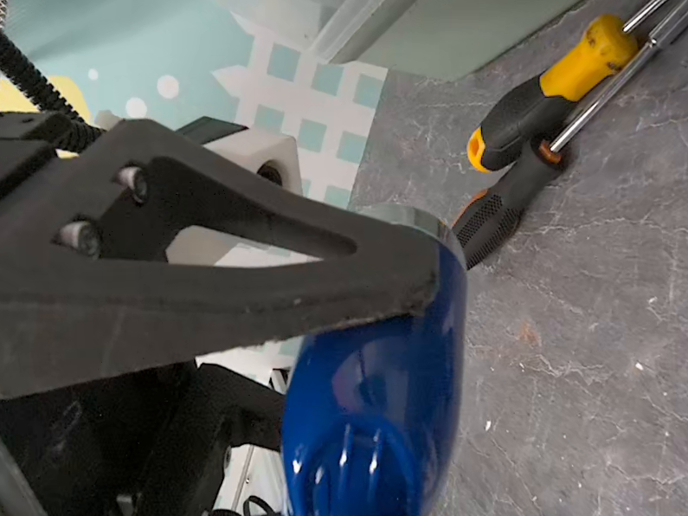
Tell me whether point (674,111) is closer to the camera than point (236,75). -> yes
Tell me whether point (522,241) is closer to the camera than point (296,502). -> no
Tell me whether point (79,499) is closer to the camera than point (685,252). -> yes
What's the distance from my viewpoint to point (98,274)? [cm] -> 9.8 cm
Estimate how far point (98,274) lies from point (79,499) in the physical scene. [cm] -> 6.1 cm
